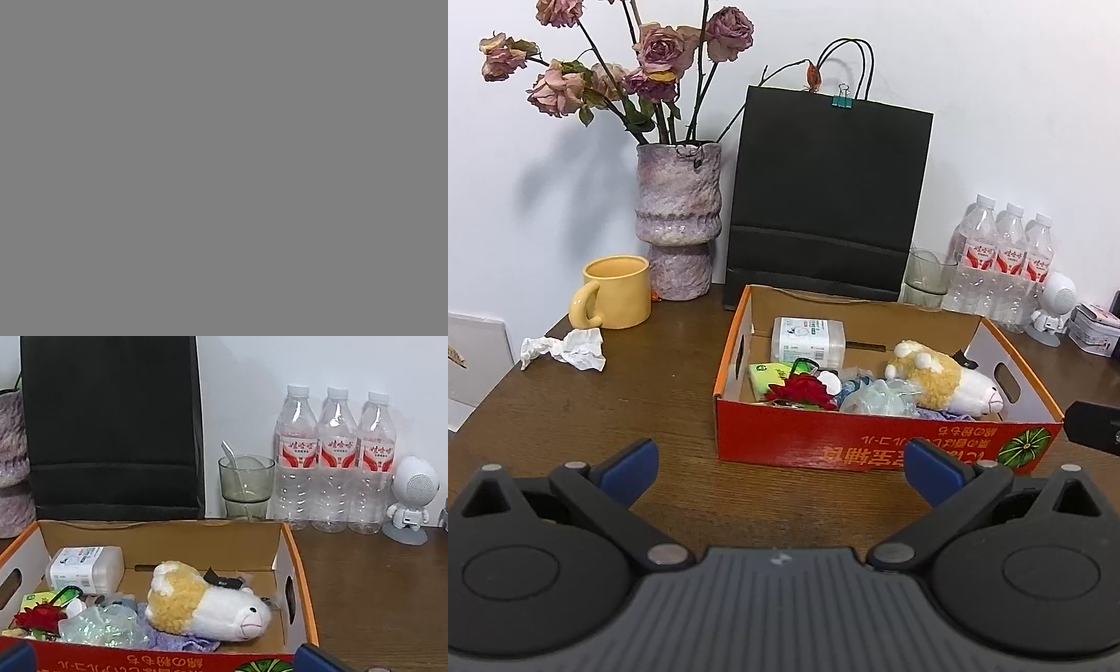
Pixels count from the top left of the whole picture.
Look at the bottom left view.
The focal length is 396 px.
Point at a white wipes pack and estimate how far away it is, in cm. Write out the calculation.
Position in the image: (86, 568)
Edges: (48, 571), (123, 571)
Size in the image = 123 − 48 = 75 px
Physical size ≈ 9.4 cm
Distance = focal length × physical size / size in the image = 396 × 9.4 / 75 = 49.6 cm
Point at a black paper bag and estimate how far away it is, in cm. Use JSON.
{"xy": [113, 420], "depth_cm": 51.1}
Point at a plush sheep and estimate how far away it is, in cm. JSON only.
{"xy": [208, 608], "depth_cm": 35.9}
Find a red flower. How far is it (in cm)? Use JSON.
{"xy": [41, 619], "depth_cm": 37.1}
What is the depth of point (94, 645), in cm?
29.9
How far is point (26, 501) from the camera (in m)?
0.636
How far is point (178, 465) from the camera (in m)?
0.517
